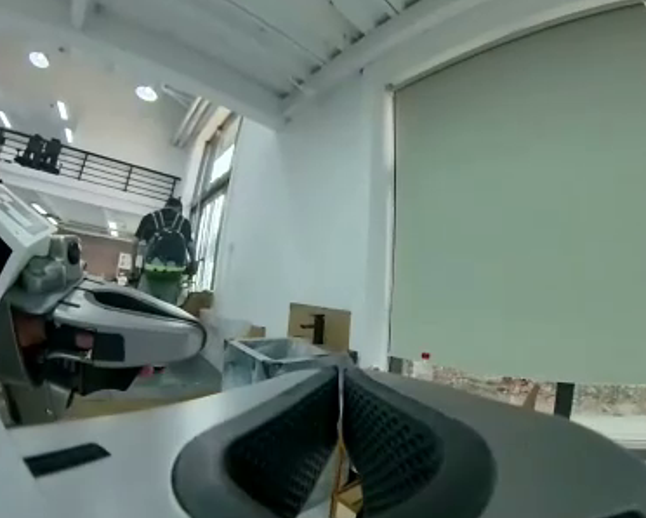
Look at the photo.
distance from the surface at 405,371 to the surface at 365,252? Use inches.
About 34.0in

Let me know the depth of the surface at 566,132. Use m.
About 0.873m

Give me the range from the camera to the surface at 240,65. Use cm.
About 197.0cm

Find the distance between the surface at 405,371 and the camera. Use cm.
About 165.6cm

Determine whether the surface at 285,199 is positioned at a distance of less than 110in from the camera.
Yes

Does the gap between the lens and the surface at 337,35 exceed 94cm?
Yes

